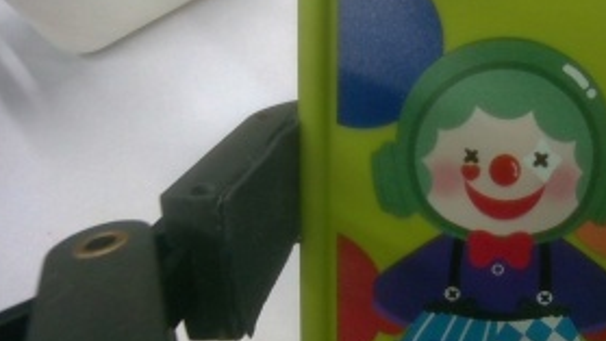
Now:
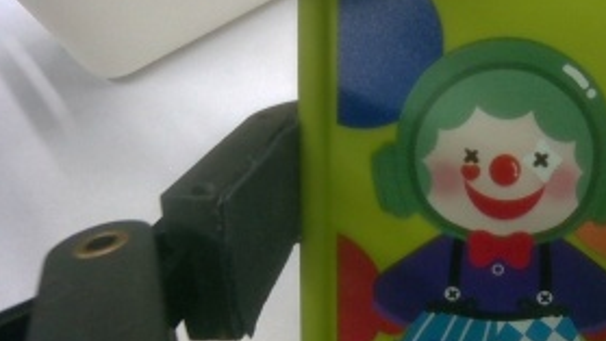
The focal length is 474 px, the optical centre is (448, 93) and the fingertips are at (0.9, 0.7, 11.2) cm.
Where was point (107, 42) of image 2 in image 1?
[78, 16]
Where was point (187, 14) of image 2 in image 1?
out of view
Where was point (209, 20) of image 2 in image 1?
out of view
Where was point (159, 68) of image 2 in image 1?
[135, 41]
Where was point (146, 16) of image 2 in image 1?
out of view
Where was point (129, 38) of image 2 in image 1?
[102, 11]
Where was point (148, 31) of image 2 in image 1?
[120, 5]
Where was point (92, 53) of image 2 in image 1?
[61, 28]
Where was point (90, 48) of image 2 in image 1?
[59, 24]
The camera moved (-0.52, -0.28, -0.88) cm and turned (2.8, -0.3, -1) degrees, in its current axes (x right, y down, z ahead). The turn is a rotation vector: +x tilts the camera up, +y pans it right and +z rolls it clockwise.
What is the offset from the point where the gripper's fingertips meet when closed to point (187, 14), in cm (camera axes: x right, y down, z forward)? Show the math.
In image 1: out of view, so can't triangulate
Depth by eye ≈ 27.6 cm
Right of the camera = (x − centre x) × depth / focal length = (187 − 448) × 27.6 / 474 = -15.2 cm
Down from the camera = (y − centre y) × depth / focal length = (14 − 93) × 27.6 / 474 = -4.6 cm
Offset = (right, down, depth) − fingertips = (-15.2, -4.6, 27.6) − (0.9, 0.7, 11.2) = (-16.1, -5.3, 16.4) cm
Between the fingers? no
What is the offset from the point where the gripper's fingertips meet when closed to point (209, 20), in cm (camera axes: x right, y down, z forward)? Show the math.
In image 1: out of view, so can't triangulate
Depth by eye ≈ 28.8 cm
Right of the camera ≈ -14.7 cm
Down from the camera ≈ -4.4 cm
Offset = (right, down, depth) − fingertips = (-14.7, -4.4, 28.8) − (0.9, 0.7, 11.2) = (-15.6, -5.1, 17.6) cm
Between the fingers? no
